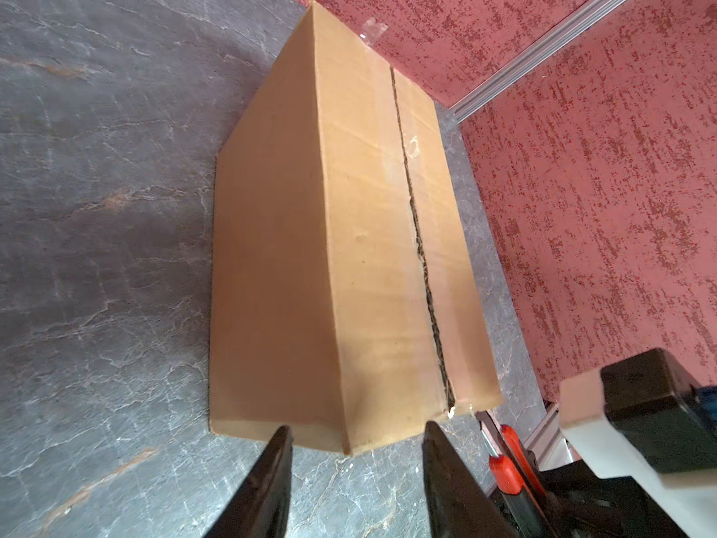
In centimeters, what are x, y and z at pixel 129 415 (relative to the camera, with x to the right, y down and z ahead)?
(-14.9, 8.9, 19.7)

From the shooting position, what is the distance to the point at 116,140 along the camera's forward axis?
23.7 cm

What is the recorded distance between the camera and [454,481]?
7.0 centimetres

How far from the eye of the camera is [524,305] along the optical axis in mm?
737

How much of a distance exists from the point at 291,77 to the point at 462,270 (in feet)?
0.51

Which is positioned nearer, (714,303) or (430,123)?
(430,123)

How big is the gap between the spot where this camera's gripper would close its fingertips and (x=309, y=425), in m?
0.04

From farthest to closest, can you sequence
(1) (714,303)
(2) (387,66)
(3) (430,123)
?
(1) (714,303)
(3) (430,123)
(2) (387,66)

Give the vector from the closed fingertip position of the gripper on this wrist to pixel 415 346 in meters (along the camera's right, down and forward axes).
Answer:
(0.029, -0.014, 0.057)

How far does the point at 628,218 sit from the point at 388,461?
640mm

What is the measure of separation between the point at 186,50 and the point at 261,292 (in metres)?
0.28

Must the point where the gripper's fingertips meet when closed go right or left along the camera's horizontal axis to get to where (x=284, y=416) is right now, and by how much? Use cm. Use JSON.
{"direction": "left", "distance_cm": 3.4}

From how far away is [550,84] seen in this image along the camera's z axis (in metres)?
0.69

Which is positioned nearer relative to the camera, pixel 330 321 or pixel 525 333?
pixel 330 321

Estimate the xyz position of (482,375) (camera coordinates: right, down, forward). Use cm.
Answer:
(7.5, 6.0, 18.3)

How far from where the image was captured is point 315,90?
6.17 inches

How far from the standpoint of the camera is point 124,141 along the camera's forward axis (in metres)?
0.24

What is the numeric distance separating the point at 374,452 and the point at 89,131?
0.36 meters

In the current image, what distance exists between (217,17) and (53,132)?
227mm

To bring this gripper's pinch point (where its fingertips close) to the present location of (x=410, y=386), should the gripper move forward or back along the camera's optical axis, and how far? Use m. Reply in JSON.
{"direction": "forward", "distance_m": 0.046}

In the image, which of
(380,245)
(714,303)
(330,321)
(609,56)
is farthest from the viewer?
(609,56)

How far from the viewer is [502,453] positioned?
0.583ft

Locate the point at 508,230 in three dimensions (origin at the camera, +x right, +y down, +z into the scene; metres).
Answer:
(0.378, -0.090, 0.762)

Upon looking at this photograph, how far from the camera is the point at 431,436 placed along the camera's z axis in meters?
0.09

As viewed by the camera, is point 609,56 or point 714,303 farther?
point 609,56

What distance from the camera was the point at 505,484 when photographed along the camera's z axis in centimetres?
17.7

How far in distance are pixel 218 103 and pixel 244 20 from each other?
139mm
